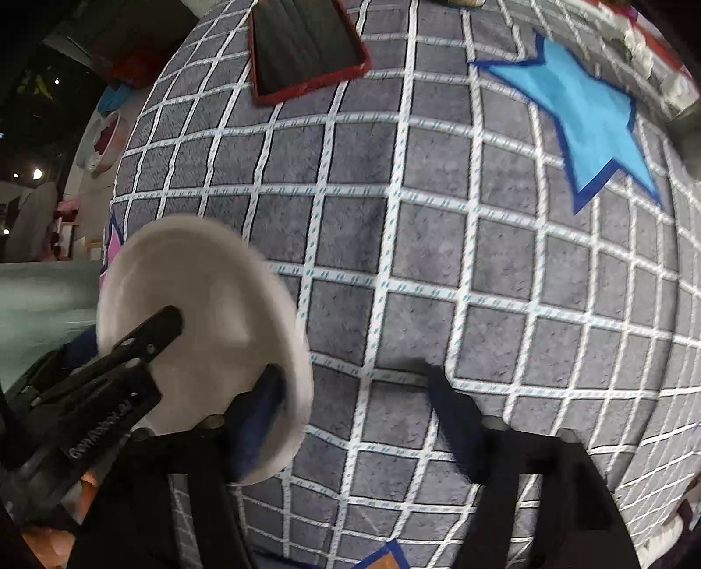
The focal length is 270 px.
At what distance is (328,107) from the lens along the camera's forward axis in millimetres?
131

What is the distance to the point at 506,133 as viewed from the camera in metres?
0.113

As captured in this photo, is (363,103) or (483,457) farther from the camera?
(363,103)

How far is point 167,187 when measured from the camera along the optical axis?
15.4cm

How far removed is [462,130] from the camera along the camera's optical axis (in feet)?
0.386

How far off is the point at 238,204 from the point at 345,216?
0.066 meters

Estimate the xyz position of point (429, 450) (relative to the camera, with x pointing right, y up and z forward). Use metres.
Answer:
(0.044, -0.085, 0.130)

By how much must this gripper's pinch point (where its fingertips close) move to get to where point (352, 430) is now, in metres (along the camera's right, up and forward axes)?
(-0.001, -0.036, 0.007)

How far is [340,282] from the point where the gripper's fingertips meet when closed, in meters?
0.045

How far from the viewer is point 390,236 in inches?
5.03

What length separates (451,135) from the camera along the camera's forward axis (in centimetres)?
11.9

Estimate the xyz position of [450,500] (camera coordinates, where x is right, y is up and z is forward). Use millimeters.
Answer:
(64, -130, 129)

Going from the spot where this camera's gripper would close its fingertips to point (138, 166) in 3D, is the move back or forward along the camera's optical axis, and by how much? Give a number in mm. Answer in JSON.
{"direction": "forward", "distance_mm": 29}

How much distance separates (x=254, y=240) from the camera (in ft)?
0.462

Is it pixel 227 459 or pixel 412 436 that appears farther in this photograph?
pixel 412 436

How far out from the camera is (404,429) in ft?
0.432

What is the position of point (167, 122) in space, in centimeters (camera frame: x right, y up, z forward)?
(-15.7, 15.0, 15.4)

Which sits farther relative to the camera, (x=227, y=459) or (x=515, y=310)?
(x=515, y=310)

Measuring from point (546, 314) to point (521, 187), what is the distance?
69mm

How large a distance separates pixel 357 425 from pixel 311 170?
140 millimetres

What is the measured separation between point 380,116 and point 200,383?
185 mm

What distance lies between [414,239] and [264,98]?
0.138m

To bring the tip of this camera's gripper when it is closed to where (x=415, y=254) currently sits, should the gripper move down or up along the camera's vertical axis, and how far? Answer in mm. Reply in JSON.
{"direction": "up", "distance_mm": 57}

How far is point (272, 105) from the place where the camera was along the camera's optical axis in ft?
0.454

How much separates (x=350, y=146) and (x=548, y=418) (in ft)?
0.636
